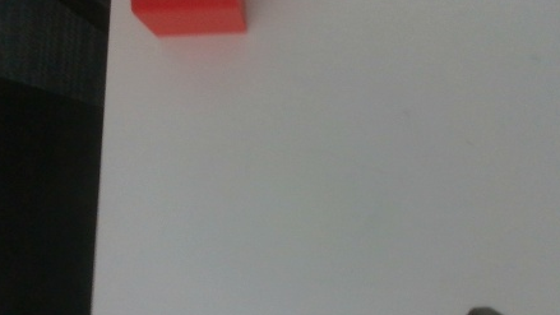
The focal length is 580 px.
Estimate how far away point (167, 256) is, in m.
0.34
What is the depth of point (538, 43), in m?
0.32
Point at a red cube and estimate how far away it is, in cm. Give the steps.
Pixel: (181, 8)
Opposite edges: (133, 8), (244, 8)
Size in pixels = 244 - 133 = 111 px
Physical size: about 5.5 cm
Depth = focal length * physical size / size in pixels = 580 * 5.5 / 111 = 28.7 cm
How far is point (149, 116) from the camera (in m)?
0.34
